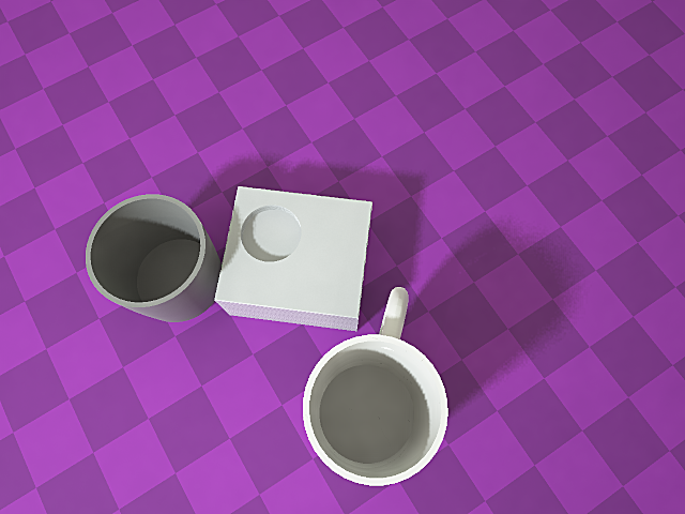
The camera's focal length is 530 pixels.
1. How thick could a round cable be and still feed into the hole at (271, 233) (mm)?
Approximately 38mm
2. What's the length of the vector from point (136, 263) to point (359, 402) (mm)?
Approximately 179mm
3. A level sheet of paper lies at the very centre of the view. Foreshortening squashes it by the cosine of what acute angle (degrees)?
Approximately 18°
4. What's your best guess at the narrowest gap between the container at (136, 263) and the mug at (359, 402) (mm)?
Approximately 91mm
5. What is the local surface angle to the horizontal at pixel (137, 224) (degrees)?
Approximately 87°
